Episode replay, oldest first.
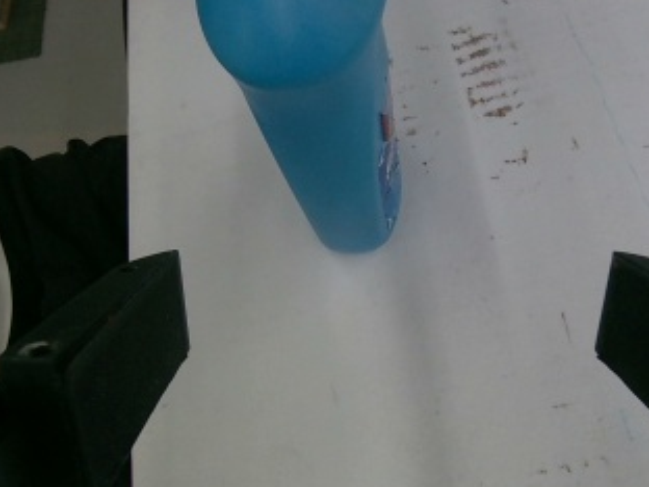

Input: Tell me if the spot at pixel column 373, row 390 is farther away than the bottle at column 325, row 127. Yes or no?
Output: Yes
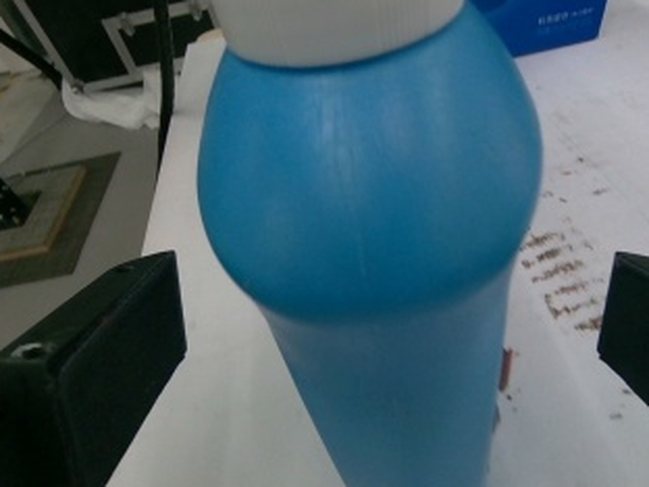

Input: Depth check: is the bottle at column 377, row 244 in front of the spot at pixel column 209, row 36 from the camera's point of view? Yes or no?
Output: Yes
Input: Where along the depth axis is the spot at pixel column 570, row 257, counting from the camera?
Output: 23.1 centimetres
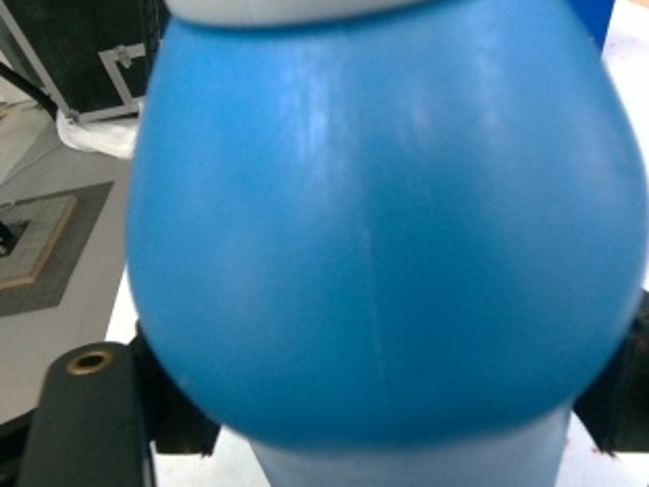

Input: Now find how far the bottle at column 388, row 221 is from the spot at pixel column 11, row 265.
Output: 170.1 centimetres
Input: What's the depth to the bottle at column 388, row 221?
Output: 4.9 centimetres
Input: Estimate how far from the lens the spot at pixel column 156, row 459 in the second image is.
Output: 20.3 centimetres
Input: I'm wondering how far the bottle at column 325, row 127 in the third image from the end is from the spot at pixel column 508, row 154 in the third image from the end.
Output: 16.3 centimetres
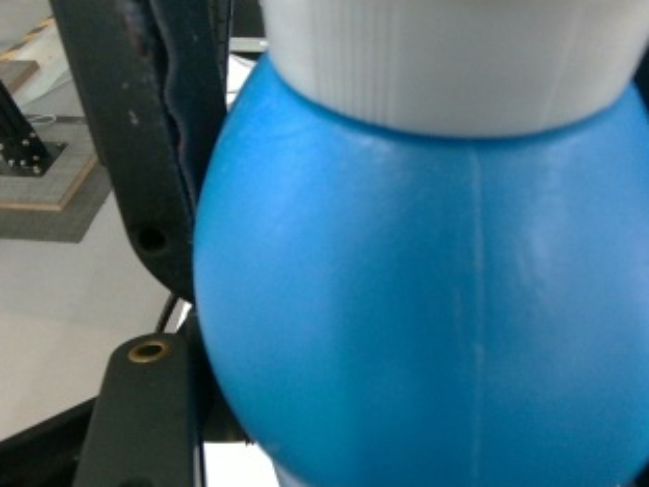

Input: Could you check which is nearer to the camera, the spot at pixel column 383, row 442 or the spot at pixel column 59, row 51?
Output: The spot at pixel column 383, row 442
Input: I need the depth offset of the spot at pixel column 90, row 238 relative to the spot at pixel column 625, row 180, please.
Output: 128.7 centimetres
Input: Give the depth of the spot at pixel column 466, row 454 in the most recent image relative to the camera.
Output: 6.0 centimetres
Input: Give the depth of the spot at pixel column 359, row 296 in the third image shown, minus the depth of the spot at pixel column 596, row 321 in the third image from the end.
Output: -15.3 centimetres
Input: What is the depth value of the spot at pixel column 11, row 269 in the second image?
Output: 141.4 centimetres
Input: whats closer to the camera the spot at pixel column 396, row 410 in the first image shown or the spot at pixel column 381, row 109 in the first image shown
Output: The spot at pixel column 381, row 109 in the first image shown
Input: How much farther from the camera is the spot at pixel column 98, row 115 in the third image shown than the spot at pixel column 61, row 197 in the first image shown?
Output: 154.2 centimetres
